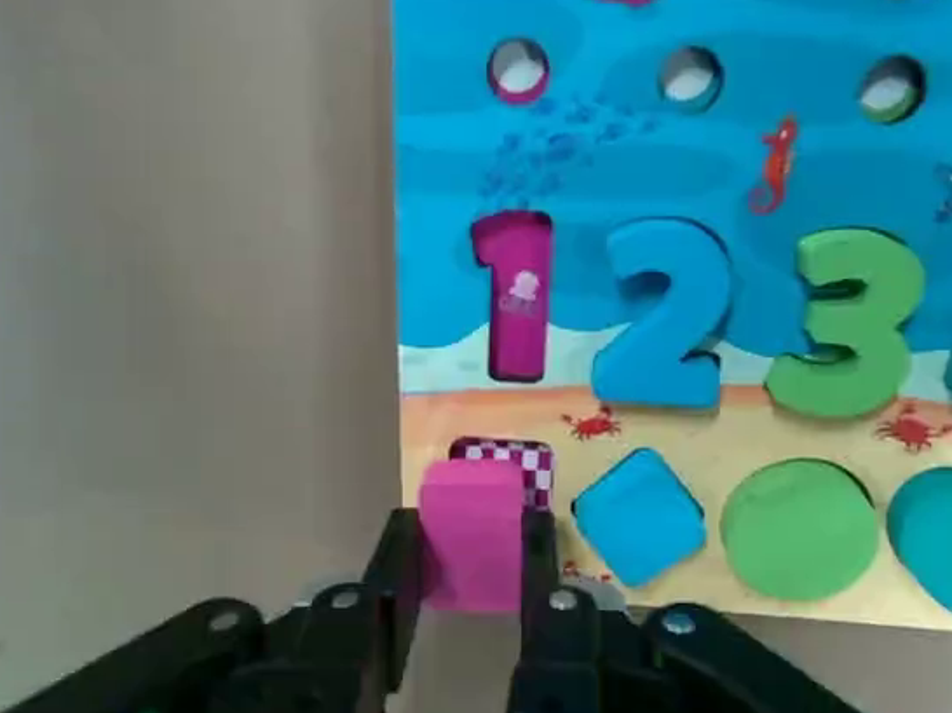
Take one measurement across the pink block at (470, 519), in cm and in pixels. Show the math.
Actual size ≈ 3.3 cm
Opposite edges: (470, 461), (470, 611)
Apparent size = 611 - 461 = 150 px
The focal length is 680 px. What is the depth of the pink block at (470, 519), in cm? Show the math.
Distance = focal length * actual size / apparent size = 680 * 3.3 / 150 = 15.0 cm
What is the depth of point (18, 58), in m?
0.138
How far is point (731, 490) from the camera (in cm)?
15.1
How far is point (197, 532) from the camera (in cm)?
17.6
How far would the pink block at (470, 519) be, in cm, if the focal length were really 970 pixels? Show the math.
Distance = focal length * actual size / apparent size = 970 * 3.3 / 150 = 21.3 cm
